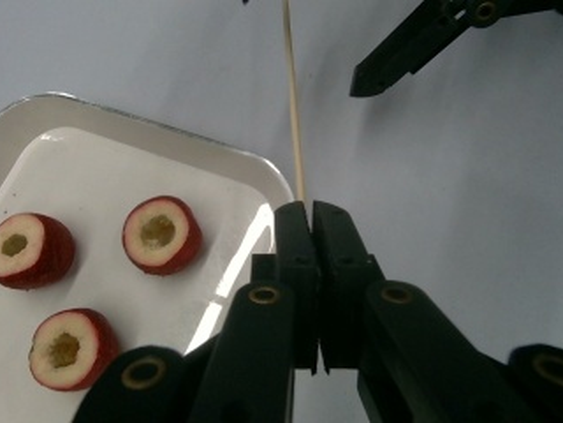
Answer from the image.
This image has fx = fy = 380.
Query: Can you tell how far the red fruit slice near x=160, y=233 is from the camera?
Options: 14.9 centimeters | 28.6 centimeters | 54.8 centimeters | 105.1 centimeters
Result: 14.9 centimeters
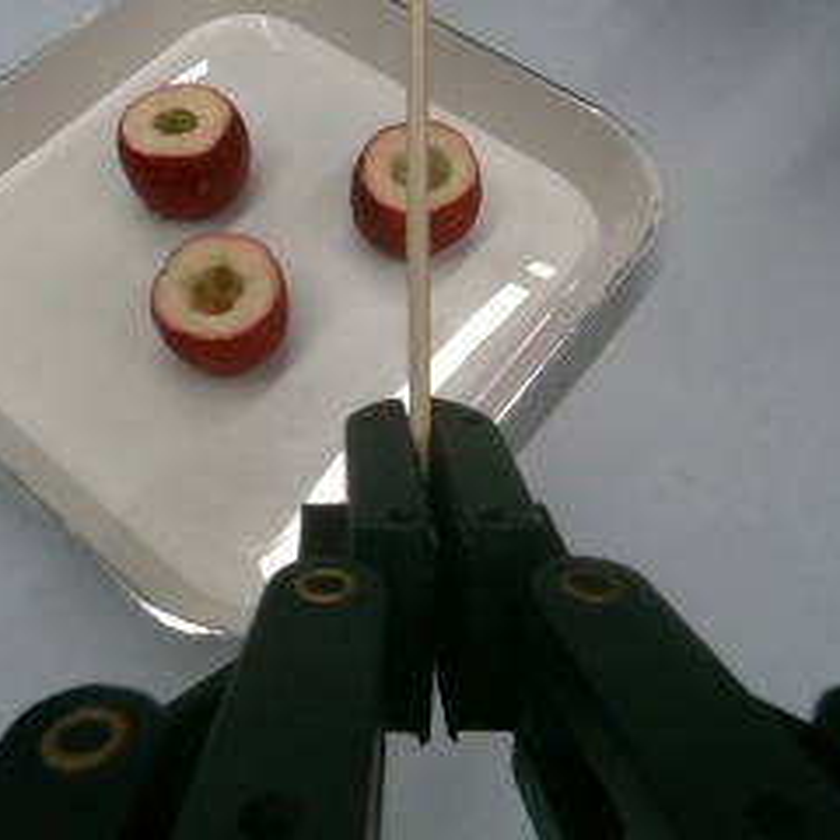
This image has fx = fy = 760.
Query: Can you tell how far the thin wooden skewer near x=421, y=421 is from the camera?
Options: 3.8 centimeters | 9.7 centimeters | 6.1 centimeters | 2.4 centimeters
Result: 9.7 centimeters
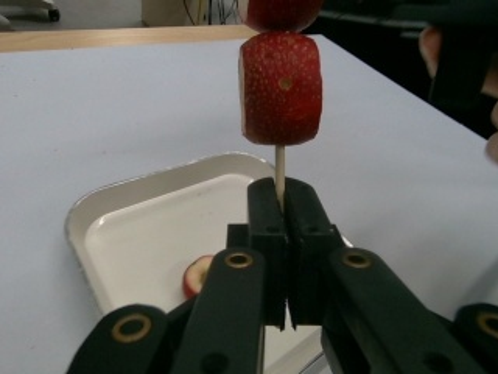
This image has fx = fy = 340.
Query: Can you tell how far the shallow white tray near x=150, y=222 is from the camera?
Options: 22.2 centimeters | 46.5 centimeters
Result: 22.2 centimeters
